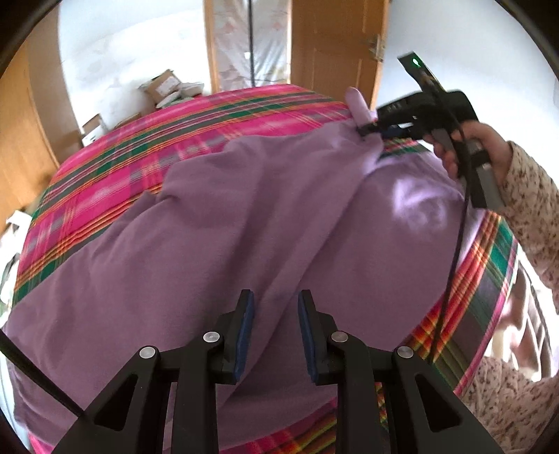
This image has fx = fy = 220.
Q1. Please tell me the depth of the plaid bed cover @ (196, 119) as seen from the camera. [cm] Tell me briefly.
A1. That's 37.3 cm.

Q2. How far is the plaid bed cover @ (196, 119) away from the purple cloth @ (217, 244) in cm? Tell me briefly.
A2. About 36.8 cm, straight-line.

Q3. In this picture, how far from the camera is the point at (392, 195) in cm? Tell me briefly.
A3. I'd estimate 20.6 cm.

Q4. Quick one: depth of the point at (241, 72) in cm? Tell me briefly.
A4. Depth: 140.9 cm.

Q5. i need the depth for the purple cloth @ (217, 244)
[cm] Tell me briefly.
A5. Somewhere near 14.0 cm.

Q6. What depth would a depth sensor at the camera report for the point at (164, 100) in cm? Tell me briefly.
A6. Maybe 91.8 cm.

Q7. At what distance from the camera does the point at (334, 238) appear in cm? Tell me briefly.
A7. Around 17.0 cm.

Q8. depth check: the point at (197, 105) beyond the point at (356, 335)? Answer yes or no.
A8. Yes.

